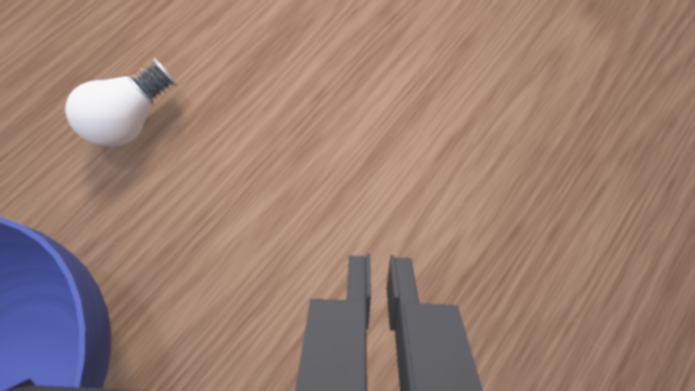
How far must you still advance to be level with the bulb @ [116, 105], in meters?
roughly 0.146 meters
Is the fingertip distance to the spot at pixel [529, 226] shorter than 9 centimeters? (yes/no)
no
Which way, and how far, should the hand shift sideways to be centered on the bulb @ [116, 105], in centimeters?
left by 18.7 centimeters
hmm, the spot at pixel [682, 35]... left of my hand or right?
right
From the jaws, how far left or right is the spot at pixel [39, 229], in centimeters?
left by 25.7 centimeters
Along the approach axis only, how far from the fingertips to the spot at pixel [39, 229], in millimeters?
roughly 108 millimeters
